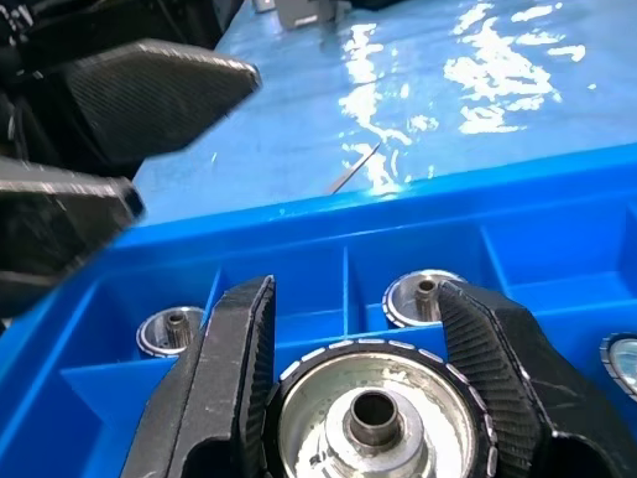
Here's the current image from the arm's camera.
> Is the distance from the camera to pixel 619,239 greater than the distance to the spot at pixel 377,436? Reply YES or NO.
YES
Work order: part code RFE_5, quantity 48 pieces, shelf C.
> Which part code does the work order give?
The work order gives the part code RFE_5.
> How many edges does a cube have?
A cube has 12 edges.
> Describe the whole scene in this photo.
A black gripper holds a round metal part with a hollow center post above a blue divided tray. Similar round parts sit in some of the tray's compartments, and a shiny blue surface lies behind it. More black, textured gripper-like parts reach in from the left.
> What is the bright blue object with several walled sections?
It is a plastic tray or bin divided into compartments.
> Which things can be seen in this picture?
In view are black gripper fingers, round metal parts, a blue compartment tray, a shiny blue work surface and a thin pointed item lying on it.
> Which is the closer of the two, pixel 292,187 or pixel 510,360?
Pixel 510,360
